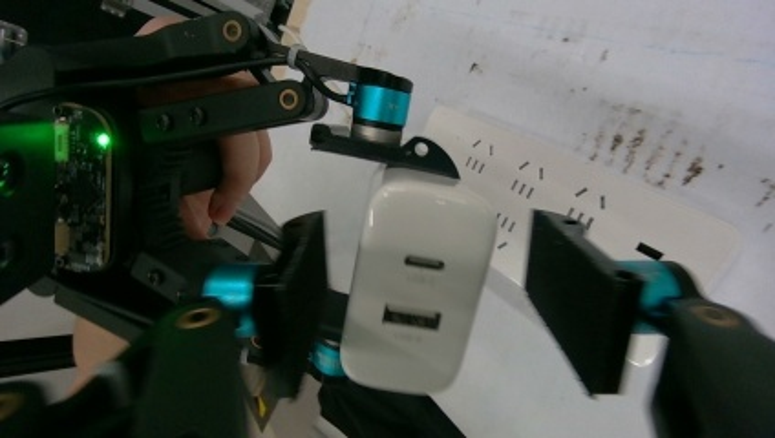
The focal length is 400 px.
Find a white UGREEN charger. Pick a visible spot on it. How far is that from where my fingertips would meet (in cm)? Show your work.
Where the fingertips would meet: at (418, 241), depth ≈ 11.2 cm
White UGREEN charger: at (432, 225), depth ≈ 6.4 cm
Ahead = object depth - fingertip depth = 6.4 - 11.2 = -4.8 cm
Right of the fingertips ≈ -0.1 cm
Down from the fingertips ≈ -0.5 cm
Total distance = √(ahead² + right² + down²) = √((-4.8)² + (-0.1)² + (-0.5)²) = 4.8 cm
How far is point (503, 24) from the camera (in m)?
0.316
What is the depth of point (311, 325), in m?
0.110
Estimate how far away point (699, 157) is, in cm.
22.1
